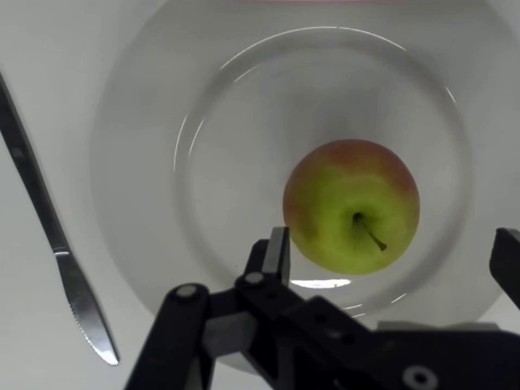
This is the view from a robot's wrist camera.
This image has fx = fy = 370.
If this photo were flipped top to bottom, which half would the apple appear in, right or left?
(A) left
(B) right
(B)
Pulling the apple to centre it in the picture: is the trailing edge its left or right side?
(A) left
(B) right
(B)
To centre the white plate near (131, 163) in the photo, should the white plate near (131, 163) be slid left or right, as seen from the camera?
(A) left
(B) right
(B)
